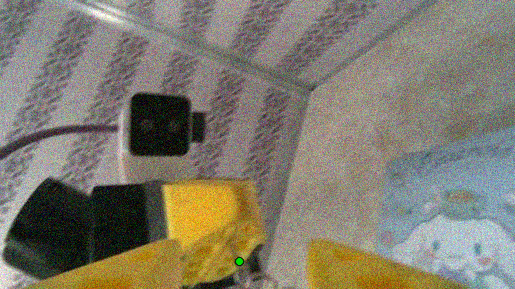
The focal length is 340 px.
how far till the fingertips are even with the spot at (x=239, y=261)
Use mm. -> Approx. 51 mm
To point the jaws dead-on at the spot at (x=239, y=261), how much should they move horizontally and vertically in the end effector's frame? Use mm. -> Left by 2 mm, then down by 58 mm
